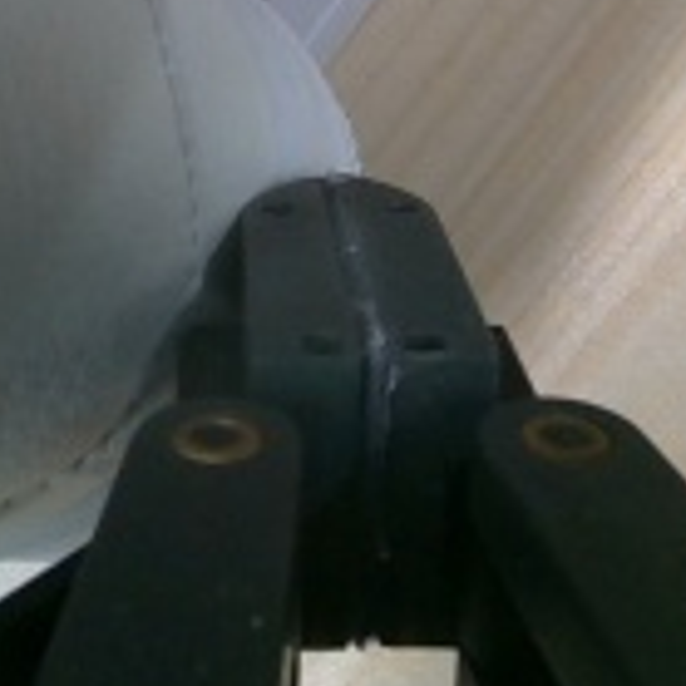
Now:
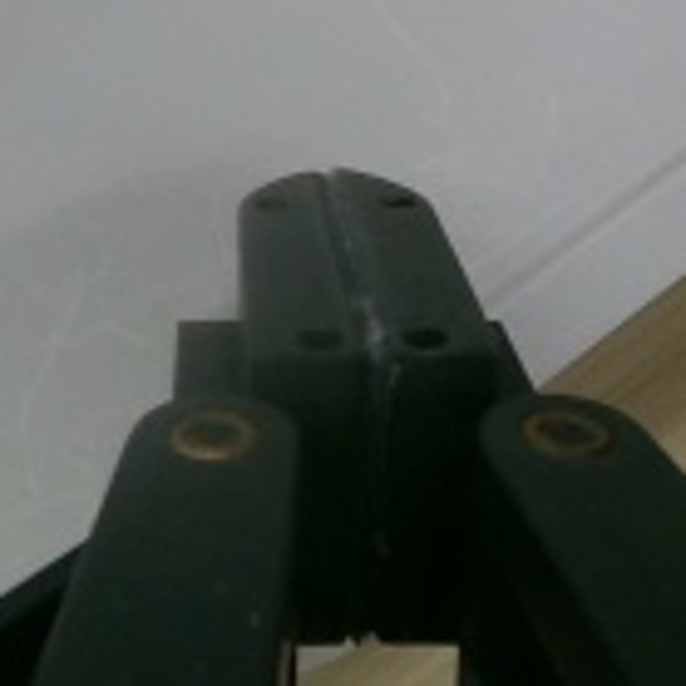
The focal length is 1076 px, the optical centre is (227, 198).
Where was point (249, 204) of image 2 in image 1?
moved
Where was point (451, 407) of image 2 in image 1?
on the gripper
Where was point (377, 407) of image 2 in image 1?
moved
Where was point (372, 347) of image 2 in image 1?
on the gripper
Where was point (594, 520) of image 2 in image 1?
on the gripper
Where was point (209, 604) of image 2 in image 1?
on the gripper
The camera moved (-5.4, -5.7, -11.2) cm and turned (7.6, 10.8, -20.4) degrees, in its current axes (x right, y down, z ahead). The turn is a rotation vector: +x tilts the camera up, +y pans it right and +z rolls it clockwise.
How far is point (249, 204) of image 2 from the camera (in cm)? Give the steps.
Same point in image 1: it moved, so can't triangulate
Depth by eye ≈ 10.5 cm
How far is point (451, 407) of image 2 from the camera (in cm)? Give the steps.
Same point in image 1: it moves with the camera, so can't triangulate
Depth by eye ≈ 7.7 cm
